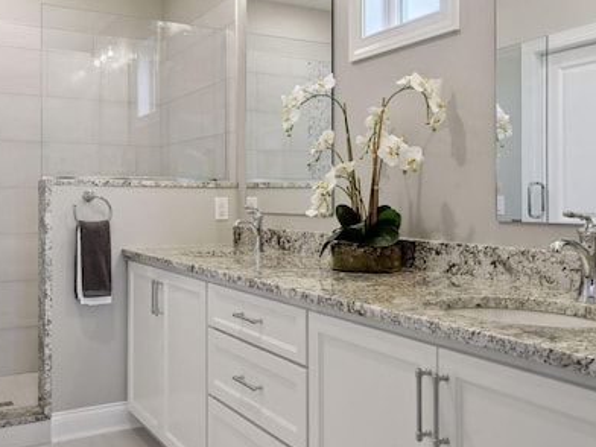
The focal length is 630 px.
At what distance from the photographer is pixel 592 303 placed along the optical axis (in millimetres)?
1474

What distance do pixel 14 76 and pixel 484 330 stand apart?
11.1 feet

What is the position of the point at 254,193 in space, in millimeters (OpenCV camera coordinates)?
(-215, -147, 3107)

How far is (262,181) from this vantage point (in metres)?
3.04

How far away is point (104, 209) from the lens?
2.89 metres

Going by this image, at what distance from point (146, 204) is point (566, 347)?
7.55ft

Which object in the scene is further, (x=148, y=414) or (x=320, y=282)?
(x=148, y=414)

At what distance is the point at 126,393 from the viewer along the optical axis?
2994 mm

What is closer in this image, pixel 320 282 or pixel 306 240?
pixel 320 282

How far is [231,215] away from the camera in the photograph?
323 centimetres

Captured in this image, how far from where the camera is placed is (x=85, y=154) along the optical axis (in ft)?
9.73

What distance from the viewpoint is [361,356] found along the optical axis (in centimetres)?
146

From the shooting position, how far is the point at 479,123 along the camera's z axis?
190 centimetres

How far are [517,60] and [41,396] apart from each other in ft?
7.87

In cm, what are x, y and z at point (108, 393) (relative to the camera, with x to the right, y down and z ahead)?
(-88, 79, 296)

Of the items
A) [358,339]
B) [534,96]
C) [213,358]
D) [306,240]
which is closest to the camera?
[358,339]

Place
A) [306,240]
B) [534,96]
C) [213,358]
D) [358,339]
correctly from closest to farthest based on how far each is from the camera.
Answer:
[358,339]
[534,96]
[213,358]
[306,240]

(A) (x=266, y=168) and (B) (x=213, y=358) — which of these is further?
(A) (x=266, y=168)

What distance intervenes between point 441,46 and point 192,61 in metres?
1.64

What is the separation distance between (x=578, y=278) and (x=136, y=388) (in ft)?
6.52

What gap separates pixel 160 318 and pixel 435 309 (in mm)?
1452

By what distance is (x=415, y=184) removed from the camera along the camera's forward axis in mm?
2140

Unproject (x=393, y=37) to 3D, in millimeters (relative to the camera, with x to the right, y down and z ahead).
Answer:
(333, -656, 2215)
